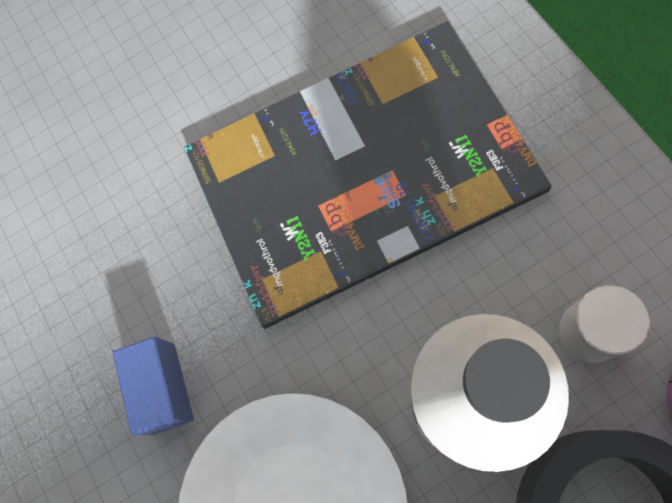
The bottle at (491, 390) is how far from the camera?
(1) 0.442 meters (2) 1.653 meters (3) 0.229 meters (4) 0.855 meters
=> (3)
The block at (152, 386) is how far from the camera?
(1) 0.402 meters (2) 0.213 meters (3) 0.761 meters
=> (1)
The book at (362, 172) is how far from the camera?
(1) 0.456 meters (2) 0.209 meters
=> (1)
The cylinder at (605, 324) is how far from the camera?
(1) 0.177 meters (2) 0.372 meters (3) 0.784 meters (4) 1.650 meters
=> (2)
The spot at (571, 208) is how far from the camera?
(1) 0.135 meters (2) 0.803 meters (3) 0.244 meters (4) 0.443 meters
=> (4)
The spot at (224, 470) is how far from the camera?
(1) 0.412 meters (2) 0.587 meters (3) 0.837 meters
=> (1)
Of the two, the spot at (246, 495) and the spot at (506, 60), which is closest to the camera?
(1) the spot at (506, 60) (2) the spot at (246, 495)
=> (2)
